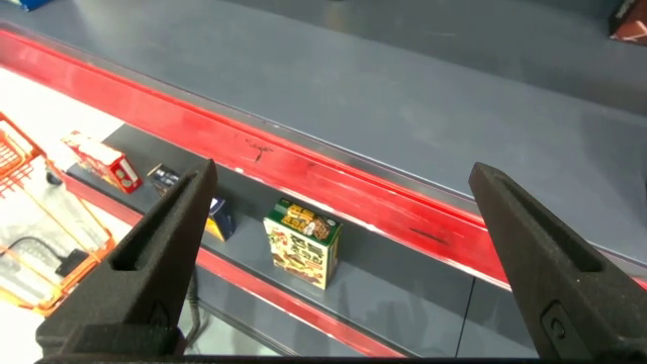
Question: Which one is less deep in the scene, pixel (252, 319) or the green box @ (302, 242)?
Answer: the green box @ (302, 242)

Question: Pixel (51, 53) is less than 68 cm from camera, true? True or false?
Answer: true

Question: Let me check the distance from pixel (403, 228) to the green box @ (302, 242). Measure in centimeters.
Answer: around 28.7 cm

Question: What distance separates pixel (616, 255) from the camera? Measure in centimeters.
Answer: around 20.4 cm

